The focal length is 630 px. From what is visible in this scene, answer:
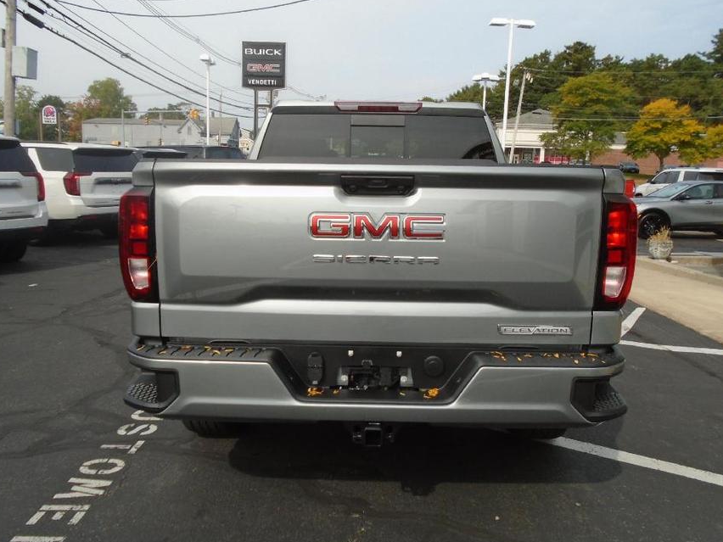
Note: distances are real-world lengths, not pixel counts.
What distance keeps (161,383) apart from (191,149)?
19.2 m

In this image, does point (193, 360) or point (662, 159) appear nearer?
point (193, 360)

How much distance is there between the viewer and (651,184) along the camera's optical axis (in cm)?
2818

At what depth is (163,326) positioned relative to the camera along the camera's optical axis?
9.42 feet

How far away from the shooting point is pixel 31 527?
9.81 ft

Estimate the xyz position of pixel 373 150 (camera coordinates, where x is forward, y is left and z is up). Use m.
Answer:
(4.62, -0.09, 0.88)

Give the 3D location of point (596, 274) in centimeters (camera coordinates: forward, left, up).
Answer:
(281, -105, -1)

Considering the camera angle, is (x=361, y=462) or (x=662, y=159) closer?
(x=361, y=462)

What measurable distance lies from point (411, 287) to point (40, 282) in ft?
26.7

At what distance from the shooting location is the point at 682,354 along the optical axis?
6.51m

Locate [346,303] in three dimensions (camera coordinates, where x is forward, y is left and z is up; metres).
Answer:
(2.86, 0.07, -0.15)

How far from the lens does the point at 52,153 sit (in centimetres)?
1235

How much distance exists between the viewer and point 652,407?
4857 millimetres

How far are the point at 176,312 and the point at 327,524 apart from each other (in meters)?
1.25

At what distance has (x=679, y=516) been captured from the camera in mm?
3204

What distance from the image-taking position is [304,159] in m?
2.84

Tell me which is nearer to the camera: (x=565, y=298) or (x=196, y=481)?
(x=565, y=298)

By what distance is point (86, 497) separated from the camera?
3276 mm

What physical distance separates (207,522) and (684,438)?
3.19 metres

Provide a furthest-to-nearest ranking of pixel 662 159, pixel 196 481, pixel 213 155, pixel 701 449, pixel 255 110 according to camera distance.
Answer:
pixel 662 159 → pixel 255 110 → pixel 213 155 → pixel 701 449 → pixel 196 481

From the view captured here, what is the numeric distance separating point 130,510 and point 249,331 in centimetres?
116

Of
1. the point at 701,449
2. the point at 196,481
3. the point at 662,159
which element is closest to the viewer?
the point at 196,481

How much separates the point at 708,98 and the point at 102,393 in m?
89.2
